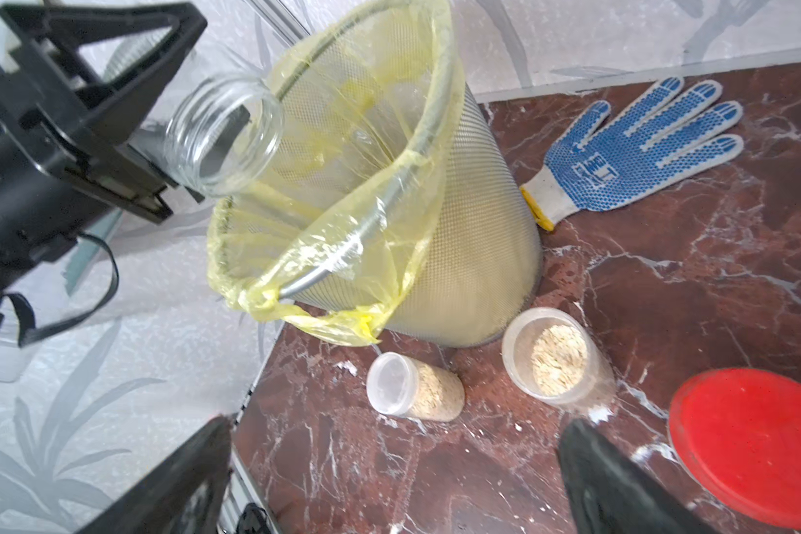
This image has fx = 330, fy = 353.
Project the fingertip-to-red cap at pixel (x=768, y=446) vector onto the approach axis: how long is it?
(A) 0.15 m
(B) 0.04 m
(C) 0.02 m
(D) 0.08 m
B

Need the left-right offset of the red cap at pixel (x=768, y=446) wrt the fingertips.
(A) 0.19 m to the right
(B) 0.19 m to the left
A

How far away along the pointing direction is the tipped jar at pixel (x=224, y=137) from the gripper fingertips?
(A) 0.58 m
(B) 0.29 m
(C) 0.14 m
C

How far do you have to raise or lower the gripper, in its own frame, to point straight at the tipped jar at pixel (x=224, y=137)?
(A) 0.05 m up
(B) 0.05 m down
A

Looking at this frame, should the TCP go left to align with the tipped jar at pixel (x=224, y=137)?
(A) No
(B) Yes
B

